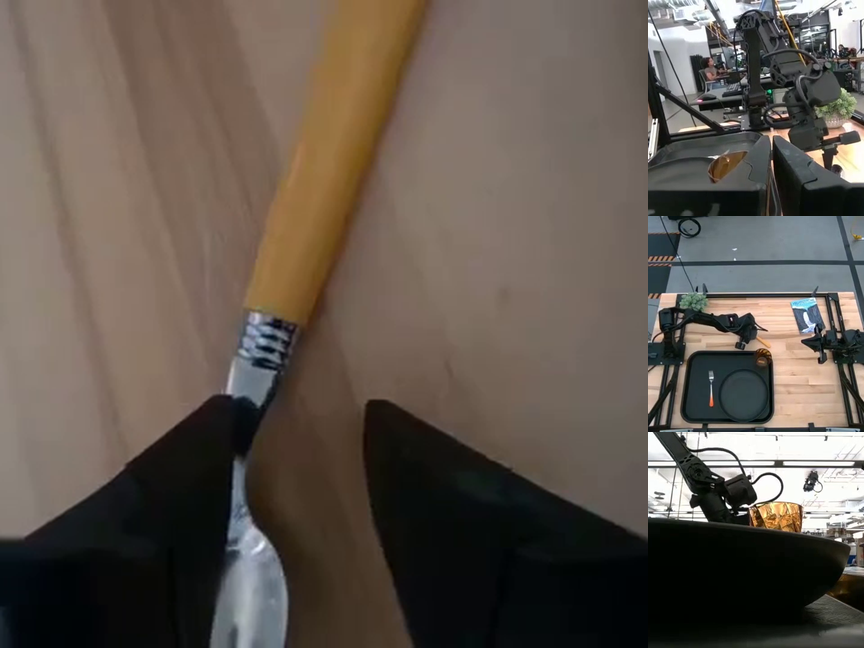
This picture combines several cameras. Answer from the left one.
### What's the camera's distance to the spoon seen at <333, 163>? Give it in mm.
roughly 112 mm

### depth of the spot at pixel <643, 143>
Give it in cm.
roughly 11.2 cm

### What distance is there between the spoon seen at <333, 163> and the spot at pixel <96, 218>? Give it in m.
roughly 0.054 m

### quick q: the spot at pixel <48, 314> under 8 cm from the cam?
nope

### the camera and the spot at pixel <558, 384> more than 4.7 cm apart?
yep

